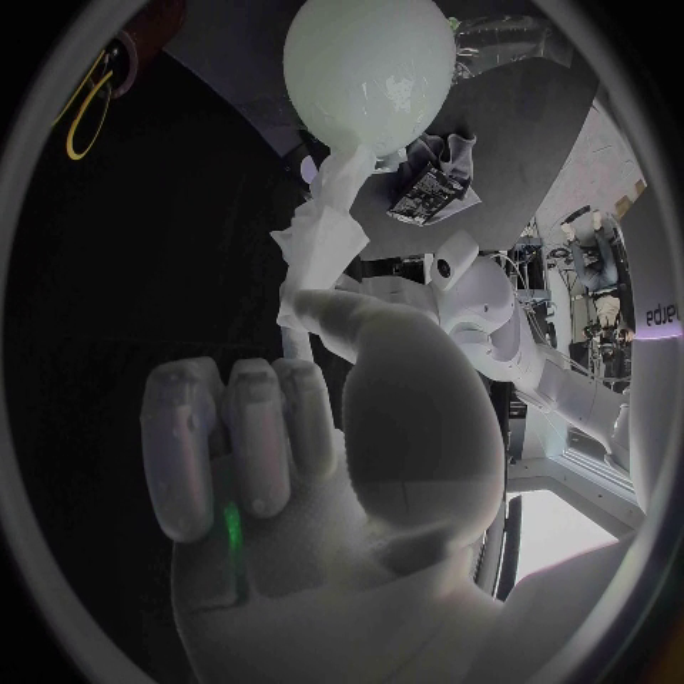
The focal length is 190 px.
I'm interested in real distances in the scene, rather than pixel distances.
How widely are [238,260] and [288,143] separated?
355 millimetres

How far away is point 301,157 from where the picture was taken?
0.31 metres

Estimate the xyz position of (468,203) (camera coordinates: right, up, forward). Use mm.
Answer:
(328, 278, 366)

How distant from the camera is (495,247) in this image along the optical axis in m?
0.51

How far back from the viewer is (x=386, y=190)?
15.42 inches

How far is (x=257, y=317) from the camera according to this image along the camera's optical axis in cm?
62.9

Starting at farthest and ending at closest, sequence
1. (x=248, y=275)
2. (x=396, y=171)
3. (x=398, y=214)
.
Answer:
(x=248, y=275), (x=398, y=214), (x=396, y=171)

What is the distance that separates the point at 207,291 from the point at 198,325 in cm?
8.0

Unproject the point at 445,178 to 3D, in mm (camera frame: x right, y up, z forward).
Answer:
(217, 262, 296)

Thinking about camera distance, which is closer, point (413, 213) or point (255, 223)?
point (413, 213)

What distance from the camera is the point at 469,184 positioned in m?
0.31

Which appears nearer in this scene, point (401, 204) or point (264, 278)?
point (401, 204)

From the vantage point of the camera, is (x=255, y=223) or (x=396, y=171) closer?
(x=396, y=171)

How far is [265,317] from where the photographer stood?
0.67 metres

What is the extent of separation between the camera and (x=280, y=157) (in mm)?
310

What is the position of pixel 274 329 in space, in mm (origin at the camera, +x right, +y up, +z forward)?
(-240, 36, 709)

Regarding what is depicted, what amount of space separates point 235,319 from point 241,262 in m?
0.15

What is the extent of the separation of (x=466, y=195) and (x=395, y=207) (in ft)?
0.58

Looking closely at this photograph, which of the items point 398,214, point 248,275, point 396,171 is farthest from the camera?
point 248,275

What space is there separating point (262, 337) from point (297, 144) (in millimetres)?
506

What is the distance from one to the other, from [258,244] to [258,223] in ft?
0.21

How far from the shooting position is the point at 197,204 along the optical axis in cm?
39.0

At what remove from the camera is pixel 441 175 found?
0.29m
